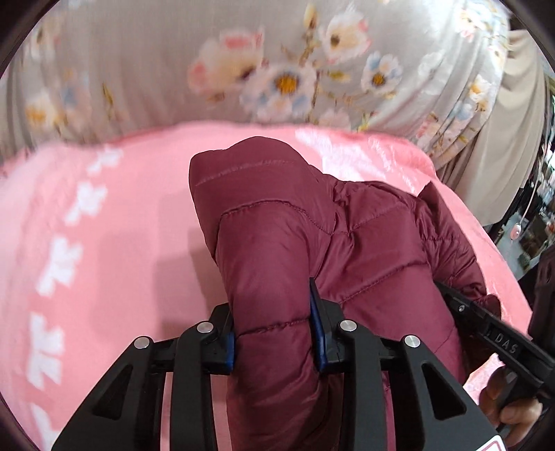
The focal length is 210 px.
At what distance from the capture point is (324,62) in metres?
0.434

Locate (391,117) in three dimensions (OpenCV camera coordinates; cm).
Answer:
(39.6, -39.9, 59.8)

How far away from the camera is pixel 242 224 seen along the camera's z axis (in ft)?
0.333

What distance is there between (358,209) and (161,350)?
147mm

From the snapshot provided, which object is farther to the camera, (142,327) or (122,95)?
(122,95)

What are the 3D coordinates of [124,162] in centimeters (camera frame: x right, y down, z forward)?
(-35.9, -16.3, 38.8)

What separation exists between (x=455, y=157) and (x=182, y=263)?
105.7 cm

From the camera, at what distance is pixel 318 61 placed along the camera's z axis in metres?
0.427

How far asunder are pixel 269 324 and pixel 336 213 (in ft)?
0.301

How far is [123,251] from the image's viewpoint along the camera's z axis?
261 millimetres

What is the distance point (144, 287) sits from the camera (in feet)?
0.758

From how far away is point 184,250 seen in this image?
28.4cm

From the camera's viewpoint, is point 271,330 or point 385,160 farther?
point 385,160

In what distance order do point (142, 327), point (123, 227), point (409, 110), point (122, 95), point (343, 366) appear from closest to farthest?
point (343, 366) → point (142, 327) → point (123, 227) → point (122, 95) → point (409, 110)

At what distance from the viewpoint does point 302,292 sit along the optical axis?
9.2cm

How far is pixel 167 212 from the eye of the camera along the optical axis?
0.331 meters

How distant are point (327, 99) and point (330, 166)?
24.5cm

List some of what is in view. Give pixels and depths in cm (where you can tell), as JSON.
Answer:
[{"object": "grey floral sheet", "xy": [278, 69], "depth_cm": 42.9}, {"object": "maroon quilted puffer jacket", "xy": [312, 243]}, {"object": "pink blanket", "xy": [104, 260], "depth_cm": 24.1}]
